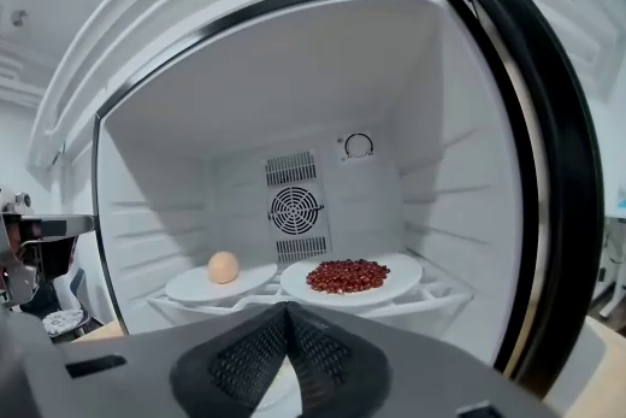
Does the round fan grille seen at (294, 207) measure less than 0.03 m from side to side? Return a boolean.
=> false
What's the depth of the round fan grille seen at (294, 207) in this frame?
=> roughly 0.309 m
